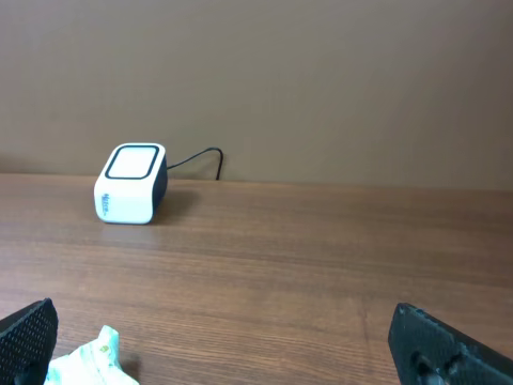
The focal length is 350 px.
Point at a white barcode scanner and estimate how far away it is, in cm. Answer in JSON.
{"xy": [130, 187], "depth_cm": 49.2}
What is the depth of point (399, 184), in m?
0.590
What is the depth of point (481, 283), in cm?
36.9
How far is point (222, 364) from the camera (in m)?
0.295
